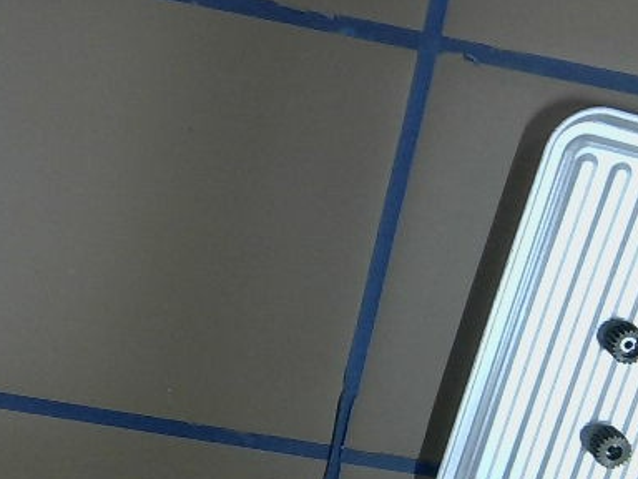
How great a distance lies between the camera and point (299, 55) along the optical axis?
1.321 feet

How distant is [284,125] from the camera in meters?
0.41

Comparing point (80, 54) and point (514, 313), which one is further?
point (514, 313)

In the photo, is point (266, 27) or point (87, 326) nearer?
point (266, 27)

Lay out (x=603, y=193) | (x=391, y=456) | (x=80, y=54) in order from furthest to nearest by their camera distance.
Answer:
(x=391, y=456) → (x=603, y=193) → (x=80, y=54)

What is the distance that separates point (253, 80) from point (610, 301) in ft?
0.77

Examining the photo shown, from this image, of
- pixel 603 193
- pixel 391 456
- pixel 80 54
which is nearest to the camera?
pixel 80 54

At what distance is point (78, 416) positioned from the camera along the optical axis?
0.44 metres

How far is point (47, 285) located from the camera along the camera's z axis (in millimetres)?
424

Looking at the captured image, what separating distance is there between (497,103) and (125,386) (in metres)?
0.26

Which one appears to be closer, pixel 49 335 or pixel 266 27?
pixel 266 27

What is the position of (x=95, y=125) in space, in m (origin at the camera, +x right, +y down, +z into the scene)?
(-0.118, -0.060, 0.406)

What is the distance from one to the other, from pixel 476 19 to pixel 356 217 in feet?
0.40

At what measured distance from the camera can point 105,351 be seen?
0.43 meters

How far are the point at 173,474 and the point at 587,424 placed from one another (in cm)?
24.5

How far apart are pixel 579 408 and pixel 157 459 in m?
0.25

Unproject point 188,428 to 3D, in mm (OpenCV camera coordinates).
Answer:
(-76, 110, 449)

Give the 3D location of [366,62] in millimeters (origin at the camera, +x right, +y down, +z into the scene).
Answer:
(25, -93, 405)

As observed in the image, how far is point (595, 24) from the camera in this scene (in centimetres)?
40.7

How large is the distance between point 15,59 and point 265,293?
0.18 metres

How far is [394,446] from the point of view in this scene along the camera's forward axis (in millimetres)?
457

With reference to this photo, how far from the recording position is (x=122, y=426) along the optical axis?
44.7 centimetres

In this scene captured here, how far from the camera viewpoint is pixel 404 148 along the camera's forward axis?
16.41 inches
